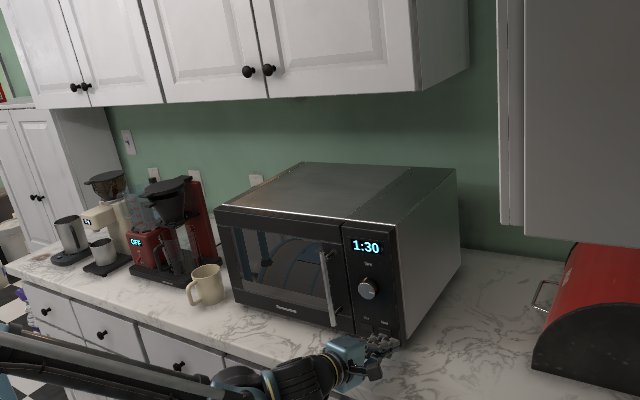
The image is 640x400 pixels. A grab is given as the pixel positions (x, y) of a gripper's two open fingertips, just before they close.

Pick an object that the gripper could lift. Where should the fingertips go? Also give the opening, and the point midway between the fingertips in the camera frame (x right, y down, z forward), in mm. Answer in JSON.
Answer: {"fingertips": [[191, 288], [224, 281]], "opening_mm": 90, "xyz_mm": [-306, 233, 1324]}

